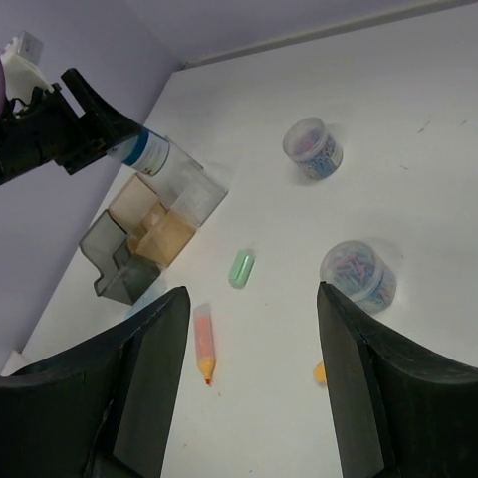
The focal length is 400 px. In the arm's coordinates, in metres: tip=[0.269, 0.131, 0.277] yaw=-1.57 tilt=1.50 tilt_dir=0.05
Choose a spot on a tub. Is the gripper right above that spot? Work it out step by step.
Tub: pixel (357, 272)
Going straight down, the gripper lands at: (433, 409)
Gap right in the image ≈ -0.029 m
Gap up in the image ≈ 0.116 m
Image right, in the arm's axes = (cos(yaw), sin(yaw)) = (cos(-1.57), sin(-1.57)) = (0.001, -1.000)
Image up, in the arm's axes = (-sin(yaw), cos(yaw)) = (1.000, 0.001)
Move = gap right × image right + gap up × image up = -0.029 × (0.001, -1.000) + 0.116 × (1.000, 0.001) = (0.116, 0.029) m
Goal = tip + move = (0.269, 0.131) + (0.116, 0.029) = (0.385, 0.160) m
Distance to move = √(0.116² + 0.029²) = 0.120 m
Lined up (within 0.02 m)? 0.120 ≥ 0.02, so no
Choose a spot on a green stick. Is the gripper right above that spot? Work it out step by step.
Green stick: pixel (242, 267)
Going straight down, the gripper lands at: (433, 409)
Gap right in the image ≈ -0.185 m
Gap up in the image ≈ 0.189 m
Image right, in the arm's axes = (cos(yaw), sin(yaw)) = (cos(-1.57), sin(-1.57)) = (0.001, -1.000)
Image up, in the arm's axes = (-sin(yaw), cos(yaw)) = (1.000, 0.001)
Move = gap right × image right + gap up × image up = -0.185 × (0.001, -1.000) + 0.189 × (1.000, 0.001) = (0.189, 0.185) m
Goal = tip + move = (0.269, 0.131) + (0.189, 0.185) = (0.458, 0.316) m
Distance to move = √(0.189² + 0.185²) = 0.264 m
Lined up (within 0.02 m)? 0.264 ≥ 0.02, so no
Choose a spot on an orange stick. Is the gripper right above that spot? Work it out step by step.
Orange stick: pixel (203, 344)
Going straight down, the gripper lands at: (433, 409)
Gap right in the image ≈ -0.250 m
Gap up in the image ≈ 0.106 m
Image right, in the arm's axes = (cos(yaw), sin(yaw)) = (cos(-1.57), sin(-1.57)) = (0.001, -1.000)
Image up, in the arm's axes = (-sin(yaw), cos(yaw)) = (1.000, 0.001)
Move = gap right × image right + gap up × image up = -0.250 × (0.001, -1.000) + 0.106 × (1.000, 0.001) = (0.106, 0.250) m
Goal = tip + move = (0.269, 0.131) + (0.106, 0.250) = (0.375, 0.381) m
Distance to move = √(0.106² + 0.250²) = 0.272 m
Lined up (within 0.02 m)? 0.272 ≥ 0.02, so no
